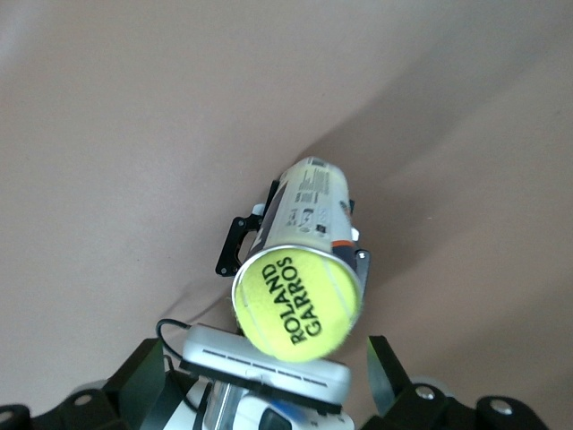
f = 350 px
> Compute the lateral displacement of the tennis ball at (297,299) from the center of the fingertips. Measure in mm. Leave out the unit. Count left as positive.
-16
> Would you say the end effector should go up or down, in its camera view, to point directly at the tennis ball at (297,299)?
up
> How far does the camera sit from the tennis ball at (297,299)? Measure in mm. Leave out the unit.
189
